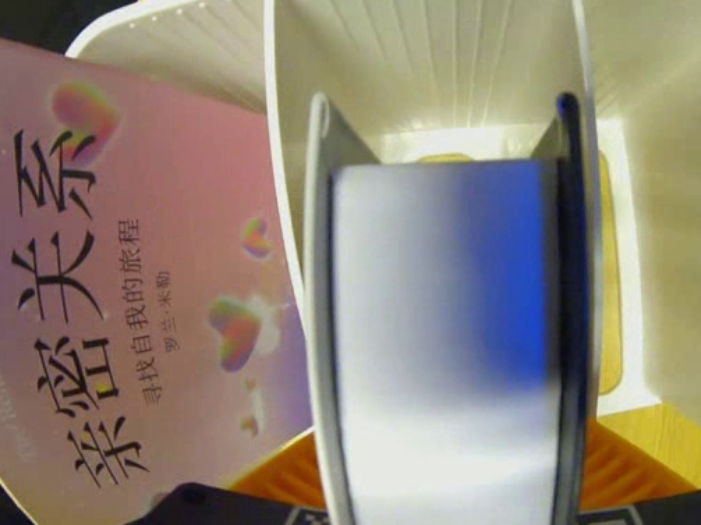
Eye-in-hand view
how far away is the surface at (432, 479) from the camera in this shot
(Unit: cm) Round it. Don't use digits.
Seven centimetres.
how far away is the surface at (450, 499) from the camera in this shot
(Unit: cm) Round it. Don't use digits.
Seven centimetres.
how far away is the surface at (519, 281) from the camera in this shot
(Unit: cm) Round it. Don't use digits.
Six centimetres.
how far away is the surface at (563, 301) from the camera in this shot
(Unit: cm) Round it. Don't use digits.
Six centimetres.
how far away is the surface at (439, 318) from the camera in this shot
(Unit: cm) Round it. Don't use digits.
Seven centimetres.
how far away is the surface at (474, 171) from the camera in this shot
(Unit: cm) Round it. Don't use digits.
Six centimetres.
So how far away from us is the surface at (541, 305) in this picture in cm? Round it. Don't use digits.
Six centimetres.
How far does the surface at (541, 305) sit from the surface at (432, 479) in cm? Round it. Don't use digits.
Four centimetres.
